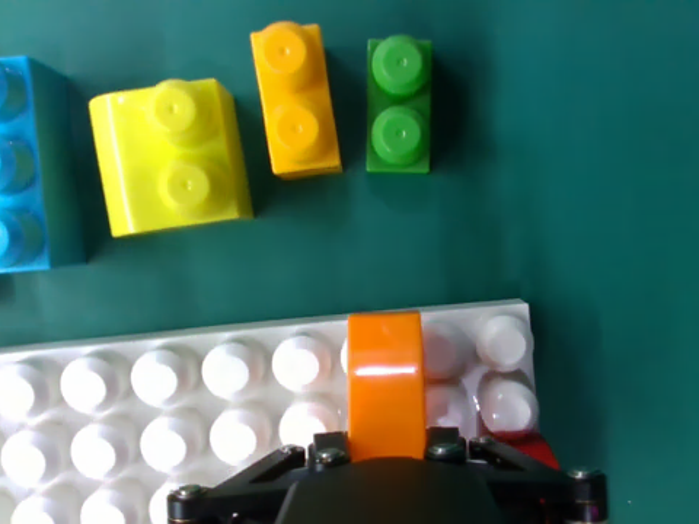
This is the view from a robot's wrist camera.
In camera coordinates, the spot at x=524, y=197 has a depth of 13.3 inches.
Seen from the camera, the spot at x=329, y=227 lies at a depth of 13.5 inches.
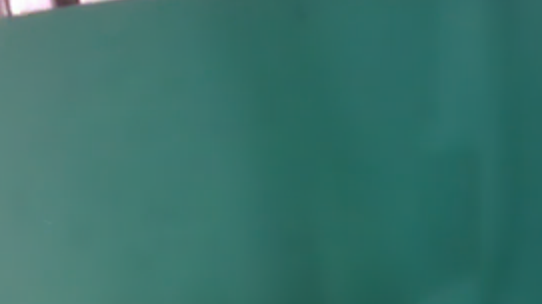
In camera coordinates, the spot at x=493, y=203 has a depth of 12.2 inches.
Seen from the camera, the spot at x=459, y=137 lies at a depth of 12.2 inches.
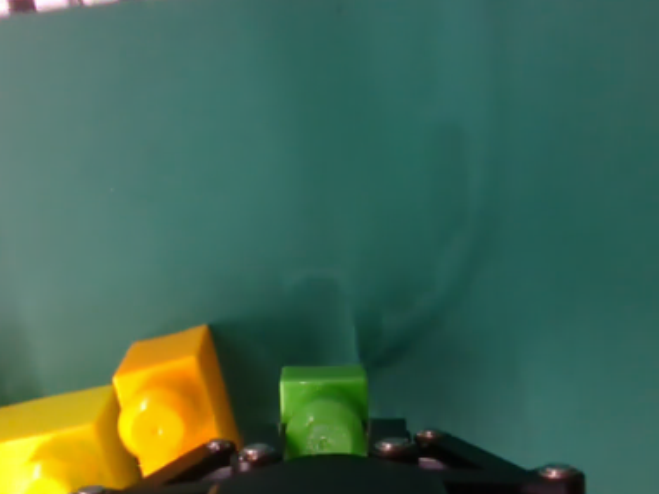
In camera coordinates, the spot at x=66, y=125 has a depth of 11.8 inches.
Seen from the camera, the spot at x=272, y=225 lies at a depth of 12.3 inches.
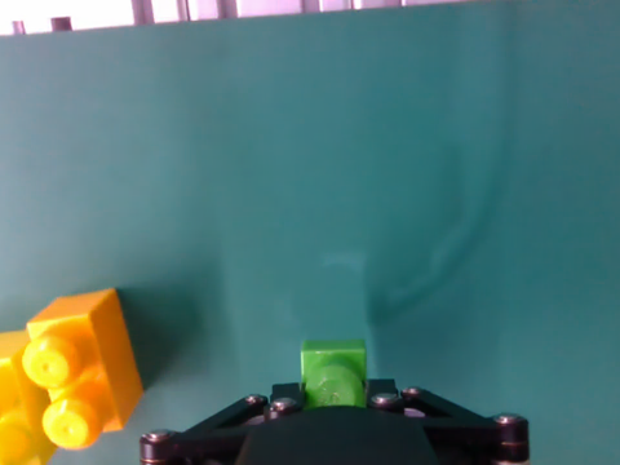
In camera coordinates, the spot at x=545, y=332 has a depth of 12.7 inches.
Seen from the camera, the spot at x=34, y=242 lies at a depth of 12.4 inches.
